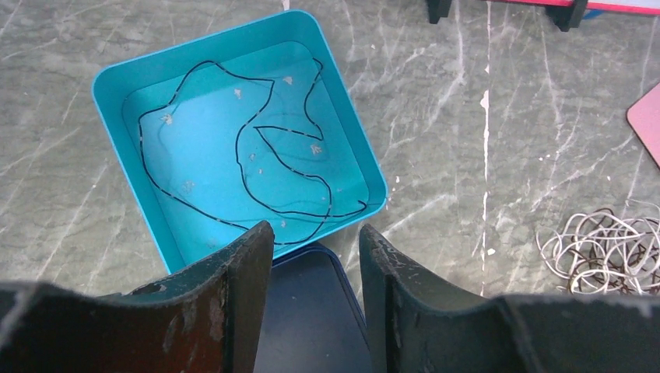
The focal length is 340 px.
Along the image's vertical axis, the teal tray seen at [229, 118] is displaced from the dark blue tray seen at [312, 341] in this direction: up.
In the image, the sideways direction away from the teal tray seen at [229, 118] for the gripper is right.
